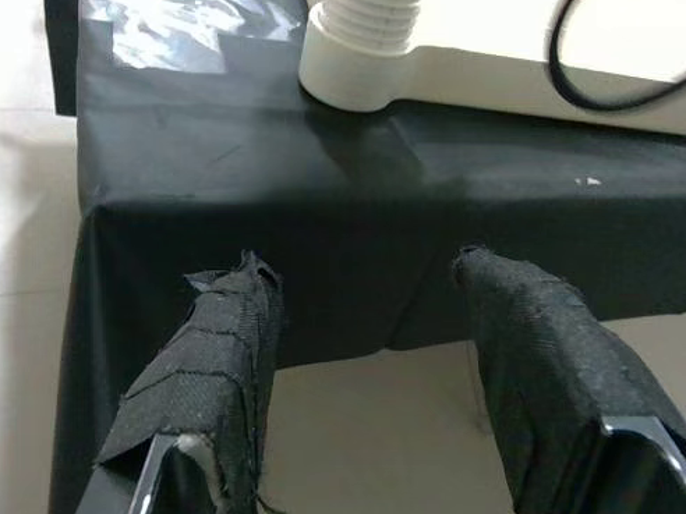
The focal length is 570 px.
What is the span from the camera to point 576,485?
0.217 ft

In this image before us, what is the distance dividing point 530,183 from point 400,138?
64 mm

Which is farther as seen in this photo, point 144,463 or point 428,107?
point 428,107

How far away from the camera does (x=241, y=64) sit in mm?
261

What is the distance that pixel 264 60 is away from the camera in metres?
0.27

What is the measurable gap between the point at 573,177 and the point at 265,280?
0.22 meters

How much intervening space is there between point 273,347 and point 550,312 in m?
0.04

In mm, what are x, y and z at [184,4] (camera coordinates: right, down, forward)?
(-81, -130, 283)

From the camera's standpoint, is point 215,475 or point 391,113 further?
point 391,113

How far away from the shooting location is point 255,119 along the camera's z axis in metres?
0.24

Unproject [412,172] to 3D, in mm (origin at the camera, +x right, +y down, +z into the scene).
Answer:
(30, -36, 242)

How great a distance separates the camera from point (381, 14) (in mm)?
233

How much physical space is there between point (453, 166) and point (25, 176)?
39.50 inches

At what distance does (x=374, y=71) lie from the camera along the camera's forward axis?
0.25 m

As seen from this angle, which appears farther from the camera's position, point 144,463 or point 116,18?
point 116,18

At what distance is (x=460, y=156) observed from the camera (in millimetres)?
260

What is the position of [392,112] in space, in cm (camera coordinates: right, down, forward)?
(2.4, -7.0, 27.0)

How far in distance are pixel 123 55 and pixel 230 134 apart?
2.58 inches

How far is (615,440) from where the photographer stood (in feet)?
0.20

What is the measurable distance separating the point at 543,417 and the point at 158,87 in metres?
0.21

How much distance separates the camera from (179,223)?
0.19 metres
